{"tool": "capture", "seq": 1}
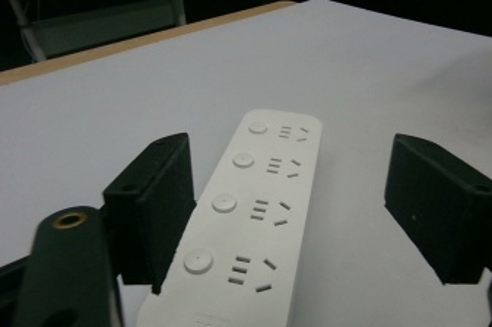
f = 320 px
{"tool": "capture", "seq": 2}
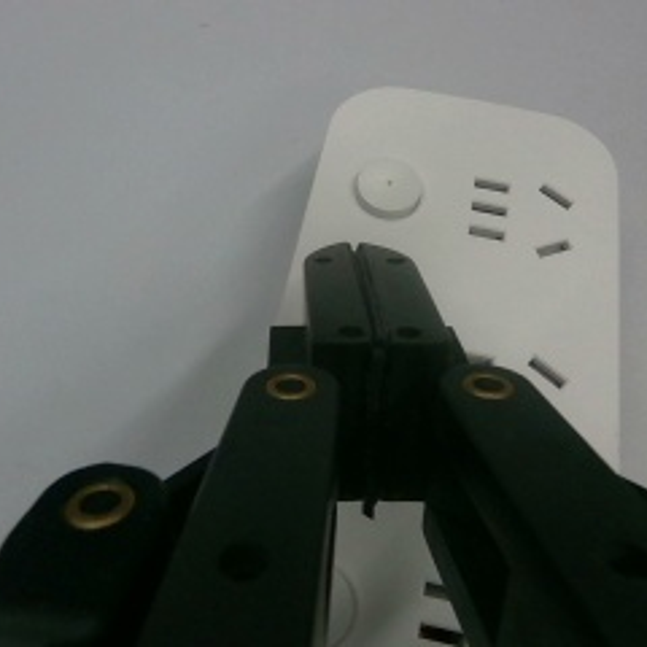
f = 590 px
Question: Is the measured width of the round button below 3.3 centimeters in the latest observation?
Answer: yes

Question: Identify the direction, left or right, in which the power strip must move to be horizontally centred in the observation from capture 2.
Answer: left

